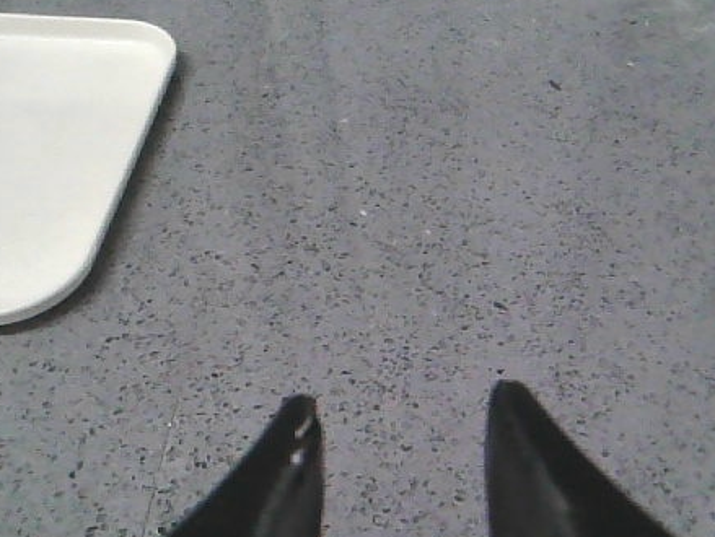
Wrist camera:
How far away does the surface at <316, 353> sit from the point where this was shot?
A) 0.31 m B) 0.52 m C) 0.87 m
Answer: A
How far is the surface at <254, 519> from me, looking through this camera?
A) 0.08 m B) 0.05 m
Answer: A
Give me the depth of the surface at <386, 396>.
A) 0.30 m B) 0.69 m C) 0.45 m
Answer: A
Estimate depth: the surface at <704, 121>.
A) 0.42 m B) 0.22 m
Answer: A
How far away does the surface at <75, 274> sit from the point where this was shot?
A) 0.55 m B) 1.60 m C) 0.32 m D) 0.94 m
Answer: C
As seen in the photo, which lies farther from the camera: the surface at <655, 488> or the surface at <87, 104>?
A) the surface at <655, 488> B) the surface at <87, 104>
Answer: B
